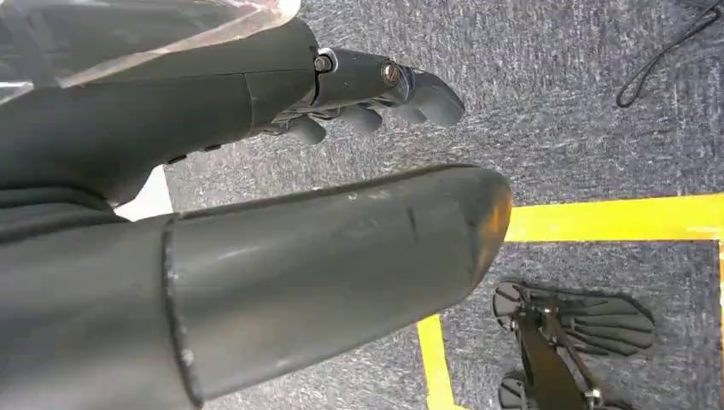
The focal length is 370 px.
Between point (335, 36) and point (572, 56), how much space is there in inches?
16.97

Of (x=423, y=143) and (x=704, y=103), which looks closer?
(x=704, y=103)

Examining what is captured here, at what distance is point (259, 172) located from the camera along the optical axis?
972 millimetres

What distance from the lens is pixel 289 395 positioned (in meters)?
1.089

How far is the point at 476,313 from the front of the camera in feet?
2.137

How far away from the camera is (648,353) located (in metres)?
0.500

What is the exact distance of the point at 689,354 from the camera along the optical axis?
47.4 cm

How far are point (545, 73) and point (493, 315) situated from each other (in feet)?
1.299

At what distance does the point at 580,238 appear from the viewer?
522 mm

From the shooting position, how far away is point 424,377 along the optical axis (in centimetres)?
76.2

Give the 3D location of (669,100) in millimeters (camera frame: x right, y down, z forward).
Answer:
(361, -128, 433)

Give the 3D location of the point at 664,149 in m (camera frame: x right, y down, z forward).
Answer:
(0.365, -0.071, 0.445)

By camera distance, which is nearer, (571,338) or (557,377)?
(557,377)

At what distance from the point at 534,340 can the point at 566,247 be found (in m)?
0.155

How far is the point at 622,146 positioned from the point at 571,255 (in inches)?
6.56

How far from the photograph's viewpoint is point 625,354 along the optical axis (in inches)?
19.94

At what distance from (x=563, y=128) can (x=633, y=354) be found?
330 millimetres

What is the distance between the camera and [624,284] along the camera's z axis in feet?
1.641

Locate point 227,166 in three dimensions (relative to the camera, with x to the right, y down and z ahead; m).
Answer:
(-0.408, -0.116, 1.057)

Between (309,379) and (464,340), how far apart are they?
52.8 centimetres
